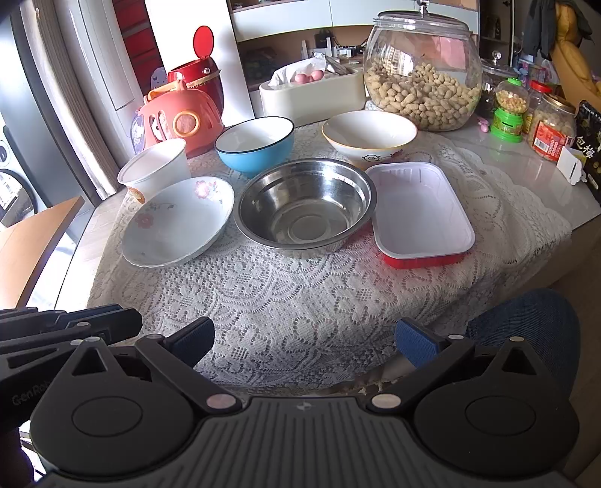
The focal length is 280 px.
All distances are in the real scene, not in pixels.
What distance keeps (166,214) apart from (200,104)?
27.4 cm

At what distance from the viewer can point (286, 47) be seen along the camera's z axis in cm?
154.1

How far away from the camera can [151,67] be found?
134.3 cm

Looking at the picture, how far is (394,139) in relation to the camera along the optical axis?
444mm

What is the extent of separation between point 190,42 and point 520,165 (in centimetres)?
160.8

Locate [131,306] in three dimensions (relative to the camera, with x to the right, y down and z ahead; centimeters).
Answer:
(-23.7, 7.2, 32.8)

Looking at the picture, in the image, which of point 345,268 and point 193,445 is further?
point 345,268

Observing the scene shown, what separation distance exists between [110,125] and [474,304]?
1871 mm

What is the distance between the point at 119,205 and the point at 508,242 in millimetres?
1673

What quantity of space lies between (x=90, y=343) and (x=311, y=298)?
0.25 m

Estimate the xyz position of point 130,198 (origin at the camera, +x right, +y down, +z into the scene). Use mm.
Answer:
(-379, -122, 521)

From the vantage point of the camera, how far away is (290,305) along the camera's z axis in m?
0.30

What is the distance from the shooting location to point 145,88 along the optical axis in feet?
4.72

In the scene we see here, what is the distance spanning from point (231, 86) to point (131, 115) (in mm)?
630

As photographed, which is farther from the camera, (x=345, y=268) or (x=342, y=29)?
(x=342, y=29)

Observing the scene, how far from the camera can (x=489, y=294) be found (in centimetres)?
31.2

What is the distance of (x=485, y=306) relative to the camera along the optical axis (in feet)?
1.07

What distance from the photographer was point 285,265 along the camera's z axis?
0.34m

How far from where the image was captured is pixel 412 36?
40.3 cm

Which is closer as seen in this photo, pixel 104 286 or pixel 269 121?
pixel 104 286

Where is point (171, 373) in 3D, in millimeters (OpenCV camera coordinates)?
(-35, 32, 64)

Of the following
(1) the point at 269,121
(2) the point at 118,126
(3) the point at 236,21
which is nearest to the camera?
(1) the point at 269,121

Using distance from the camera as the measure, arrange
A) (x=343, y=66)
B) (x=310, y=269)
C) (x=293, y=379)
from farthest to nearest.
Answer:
(x=343, y=66) > (x=310, y=269) > (x=293, y=379)
